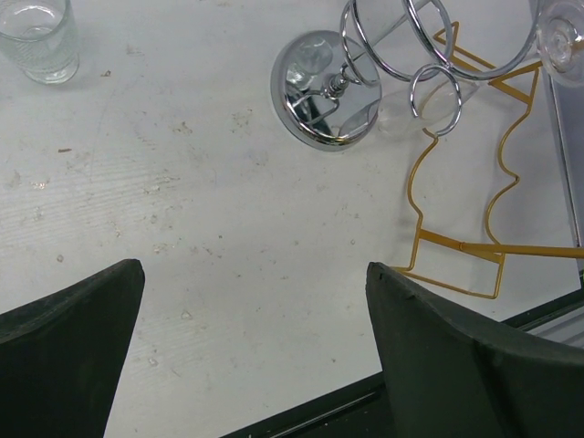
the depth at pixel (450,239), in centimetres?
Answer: About 53.7 centimetres
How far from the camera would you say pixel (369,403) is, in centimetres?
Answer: About 51.6 centimetres
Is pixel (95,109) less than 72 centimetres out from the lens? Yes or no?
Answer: Yes
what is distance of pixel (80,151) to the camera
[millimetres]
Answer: About 393 millimetres
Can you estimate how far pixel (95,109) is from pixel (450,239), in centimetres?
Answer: About 45.9 centimetres
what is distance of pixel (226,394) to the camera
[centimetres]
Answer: About 44.4 centimetres
